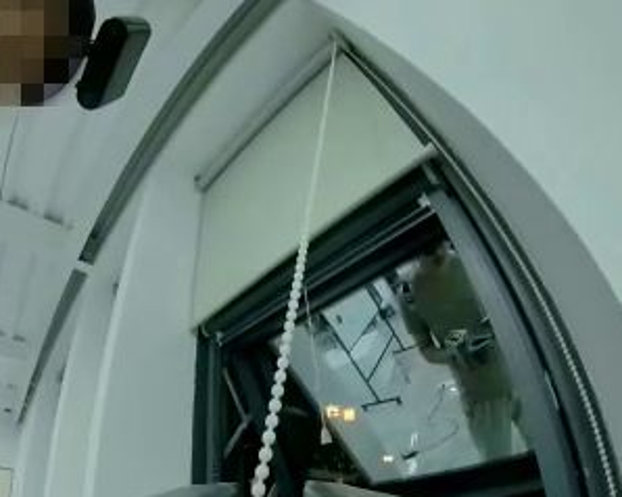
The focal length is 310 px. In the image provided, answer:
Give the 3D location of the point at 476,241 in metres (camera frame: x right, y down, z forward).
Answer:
(0.266, -0.020, 0.497)

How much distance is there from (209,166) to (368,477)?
1436 millimetres

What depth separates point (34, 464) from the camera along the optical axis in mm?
1782

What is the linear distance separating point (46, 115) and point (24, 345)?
8.917 feet

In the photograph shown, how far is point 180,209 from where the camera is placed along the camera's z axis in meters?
1.196

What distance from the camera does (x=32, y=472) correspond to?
1.722 metres

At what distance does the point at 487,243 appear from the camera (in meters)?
0.473

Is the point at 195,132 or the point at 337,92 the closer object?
the point at 337,92

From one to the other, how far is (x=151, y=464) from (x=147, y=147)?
1.371 m

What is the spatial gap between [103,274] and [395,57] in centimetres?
195.7

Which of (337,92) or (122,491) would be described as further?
(337,92)

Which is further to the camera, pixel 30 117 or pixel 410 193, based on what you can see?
pixel 30 117

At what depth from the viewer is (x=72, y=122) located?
4.428ft

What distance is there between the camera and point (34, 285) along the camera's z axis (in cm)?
201.5

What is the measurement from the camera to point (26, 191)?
59.70 inches

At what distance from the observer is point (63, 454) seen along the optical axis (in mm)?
994

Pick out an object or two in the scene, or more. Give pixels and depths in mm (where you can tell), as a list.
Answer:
- cream fabric roller blind (299,199): 804 mm
- dark window glass (435,366)
- white beaded pull chain (282,353)

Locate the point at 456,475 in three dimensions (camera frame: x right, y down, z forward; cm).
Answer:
(50.1, 70.1, 82.0)
